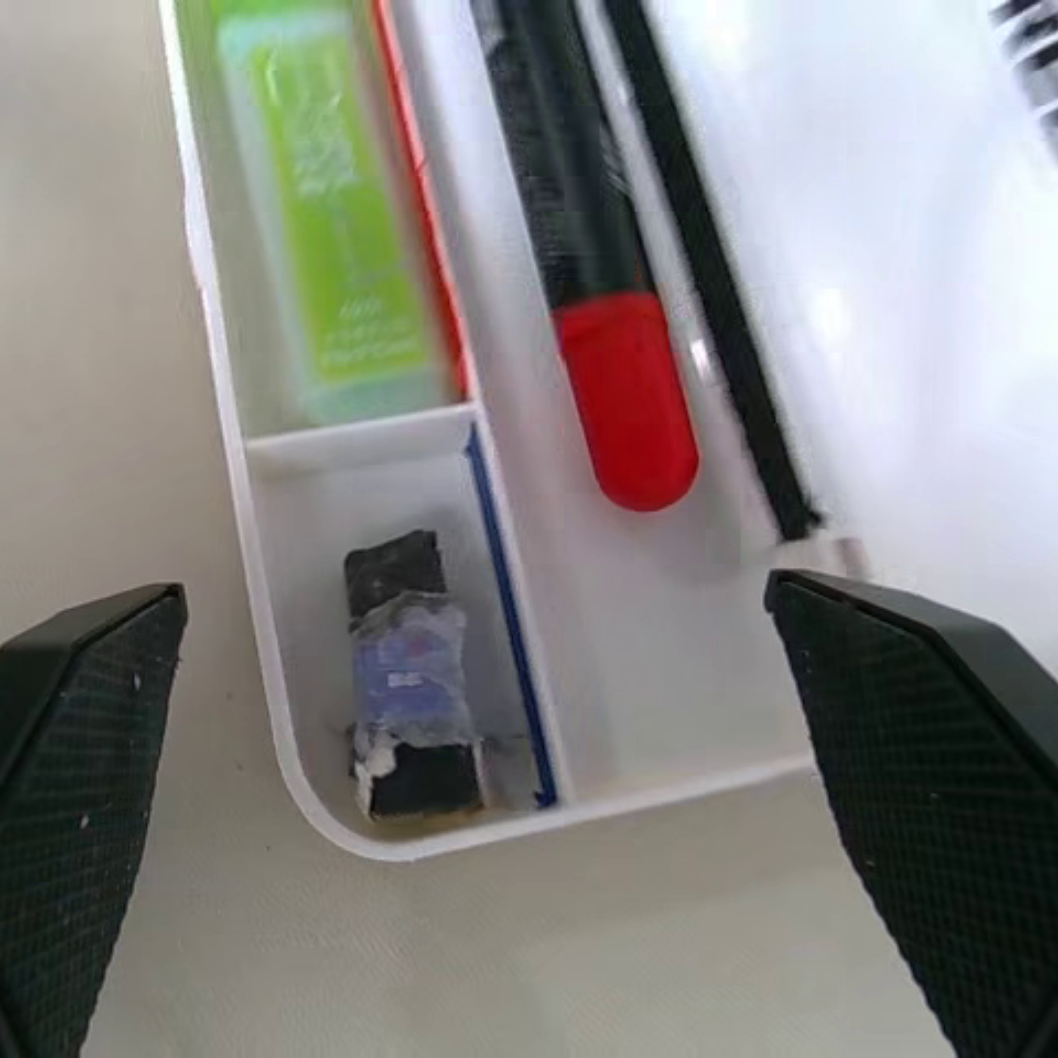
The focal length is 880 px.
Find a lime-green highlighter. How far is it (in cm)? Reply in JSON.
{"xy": [338, 225], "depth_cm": 14.4}
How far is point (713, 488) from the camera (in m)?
0.14
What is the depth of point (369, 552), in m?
0.14
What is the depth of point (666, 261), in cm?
15.5
